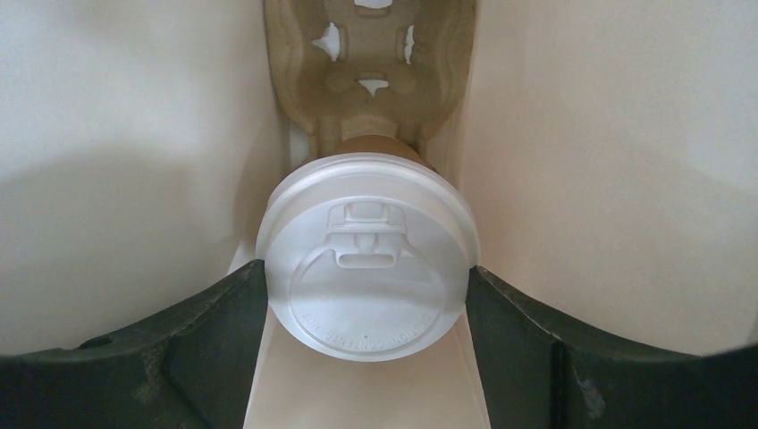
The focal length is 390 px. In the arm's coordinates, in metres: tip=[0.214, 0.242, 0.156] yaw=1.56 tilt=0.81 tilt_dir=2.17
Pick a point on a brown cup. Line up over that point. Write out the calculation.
Brown cup: at (375, 143)
Spot straight below the gripper: (366, 266)
Error right in the picture ≈ 0.054 m
Error up in the picture ≈ 0.028 m
Picture right, in the arm's axes = (cos(yaw), sin(yaw)) = (cos(1.56), sin(1.56)) = (0.011, 1.000)
Picture up, in the arm's axes = (-sin(yaw), cos(yaw)) = (-1.000, 0.011)
Move = error right × picture right + error up × picture up = 0.054 × (0.011, 1.000) + 0.028 × (-1.000, 0.011) = (-0.027, 0.054) m
Target = tip + move = (0.214, 0.242) + (-0.027, 0.054) = (0.187, 0.296) m
Distance to move = √((-0.027)² + 0.054²) = 0.060 m
Already lined up (within 0.02 m)? 0.060 ≥ 0.02, so no
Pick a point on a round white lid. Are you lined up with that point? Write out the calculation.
Round white lid: at (366, 255)
Spot straight below the gripper: (366, 266)
Error right in the picture ≈ -0.008 m
Error up in the picture ≈ 0.013 m
Picture right, in the arm's axes = (cos(yaw), sin(yaw)) = (cos(1.56), sin(1.56)) = (0.011, 1.000)
Picture up, in the arm's axes = (-sin(yaw), cos(yaw)) = (-1.000, 0.011)
Move = error right × picture right + error up × picture up = -0.008 × (0.011, 1.000) + 0.013 × (-1.000, 0.011) = (-0.013, -0.008) m
Target = tip + move = (0.214, 0.242) + (-0.013, -0.008) = (0.201, 0.234) m
Distance to move = √((-0.013)² + (-0.008)²) = 0.015 m
Lined up (within 0.02 m)? 0.015 < 0.02, so yes
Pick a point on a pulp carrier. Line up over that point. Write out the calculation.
Pulp carrier: at (371, 71)
Spot straight below the gripper: (366, 266)
Error right in the picture ≈ 0.063 m
Error up in the picture ≈ 0.063 m
Picture right, in the arm's axes = (cos(yaw), sin(yaw)) = (cos(1.56), sin(1.56)) = (0.011, 1.000)
Picture up, in the arm's axes = (-sin(yaw), cos(yaw)) = (-1.000, 0.011)
Move = error right × picture right + error up × picture up = 0.063 × (0.011, 1.000) + 0.063 × (-1.000, 0.011) = (-0.062, 0.064) m
Target = tip + move = (0.214, 0.242) + (-0.062, 0.064) = (0.152, 0.306) m
Distance to move = √((-0.062)² + 0.064²) = 0.089 m
Already lined up (within 0.02 m)? 0.089 ≥ 0.02, so no
